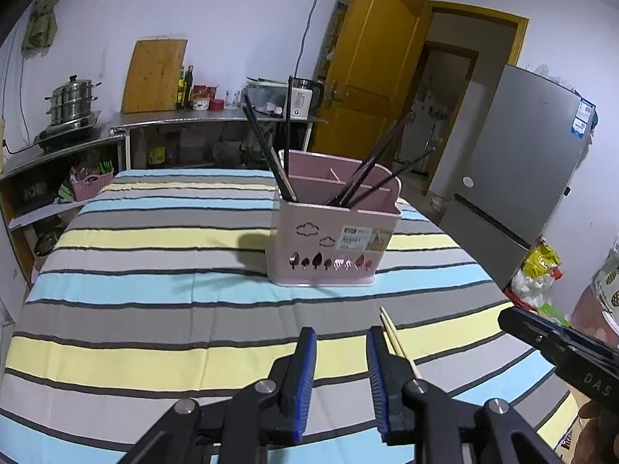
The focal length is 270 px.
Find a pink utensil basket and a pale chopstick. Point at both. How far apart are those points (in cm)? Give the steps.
Pink utensil basket: pixel (317, 243), depth ≈ 30.2 cm
Pale chopstick: pixel (386, 319), depth ≈ 31.9 cm
Gap across the image ≈ 12.0 cm
Depth gap = 31.9 − 30.2 = 1.7 cm
Straight-line distance = √(gap across the image² + depth gap²) = √(12.0² + 1.7²) = 12.1 cm
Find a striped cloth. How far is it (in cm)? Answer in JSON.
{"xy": [154, 303], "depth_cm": 24.0}
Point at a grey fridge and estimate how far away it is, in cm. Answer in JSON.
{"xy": [510, 186], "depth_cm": 102.0}
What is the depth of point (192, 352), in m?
0.216
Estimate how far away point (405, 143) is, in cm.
351.6
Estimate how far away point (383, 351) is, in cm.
9.6
